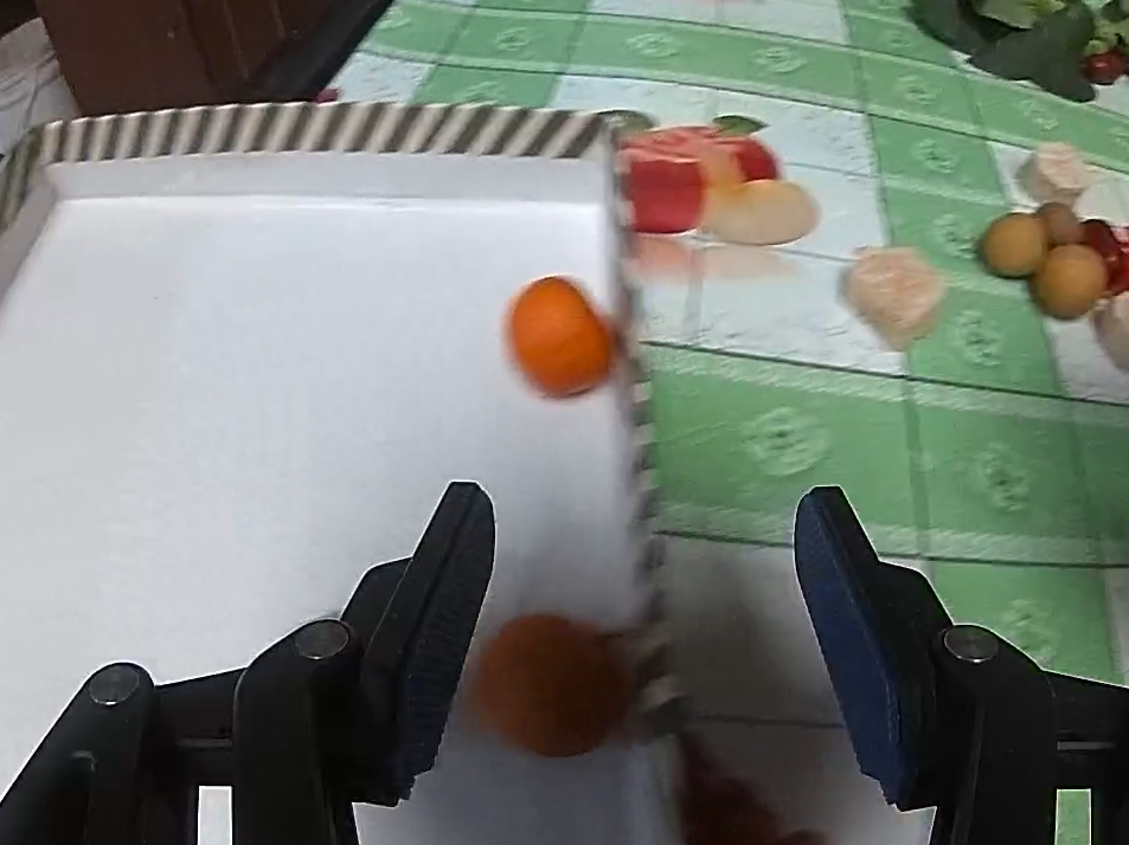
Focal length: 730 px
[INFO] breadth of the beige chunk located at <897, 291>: 1.3 in.
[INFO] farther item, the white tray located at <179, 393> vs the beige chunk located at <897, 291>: The beige chunk.
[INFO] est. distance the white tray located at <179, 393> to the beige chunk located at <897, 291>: 8.5 in.
